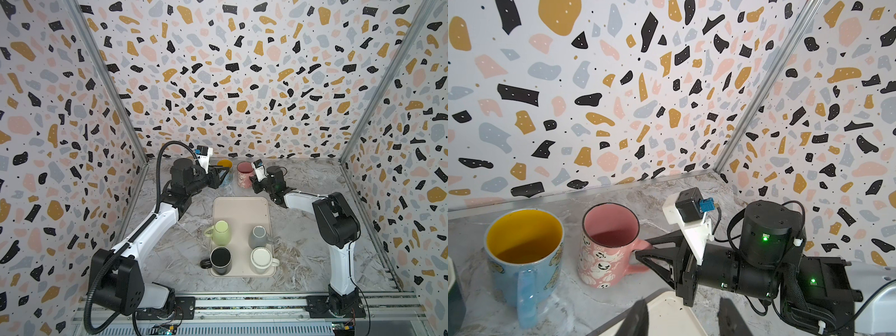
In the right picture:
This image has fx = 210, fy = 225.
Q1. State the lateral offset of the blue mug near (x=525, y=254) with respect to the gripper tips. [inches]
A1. Best guess: 9.4 in left.

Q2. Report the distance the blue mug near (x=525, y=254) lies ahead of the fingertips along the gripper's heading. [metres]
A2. Estimated 0.189 m.

